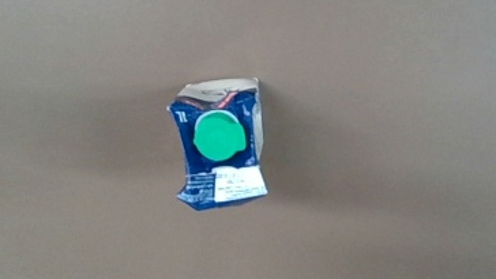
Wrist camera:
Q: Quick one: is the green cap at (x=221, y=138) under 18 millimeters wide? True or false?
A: False.
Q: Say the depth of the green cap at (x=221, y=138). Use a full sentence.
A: The estimated depth of the green cap at (x=221, y=138) from the camera is 35.6 centimeters.
